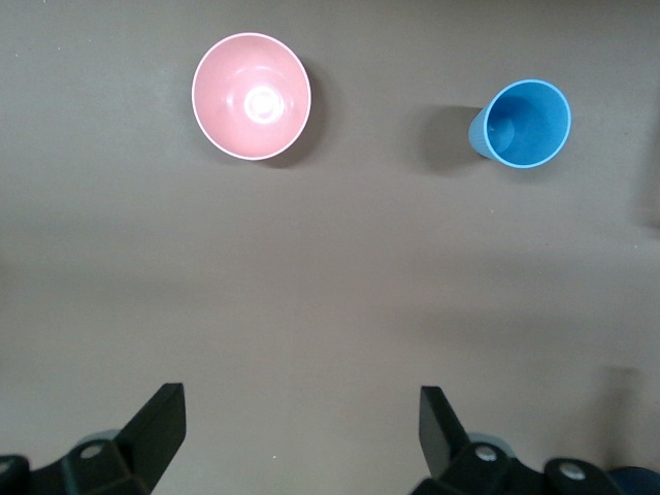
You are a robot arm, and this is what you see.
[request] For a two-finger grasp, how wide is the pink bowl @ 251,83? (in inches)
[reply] 5.4
